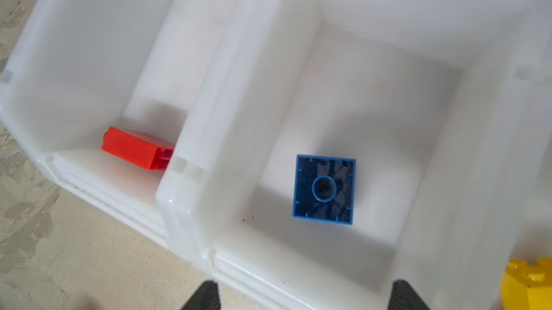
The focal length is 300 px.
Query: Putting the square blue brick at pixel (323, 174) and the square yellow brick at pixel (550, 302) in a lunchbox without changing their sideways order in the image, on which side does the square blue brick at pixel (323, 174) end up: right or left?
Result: left
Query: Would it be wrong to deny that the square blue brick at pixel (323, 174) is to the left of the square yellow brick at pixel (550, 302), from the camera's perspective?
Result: yes
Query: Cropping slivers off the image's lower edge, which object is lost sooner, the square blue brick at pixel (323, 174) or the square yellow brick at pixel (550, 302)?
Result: the square yellow brick
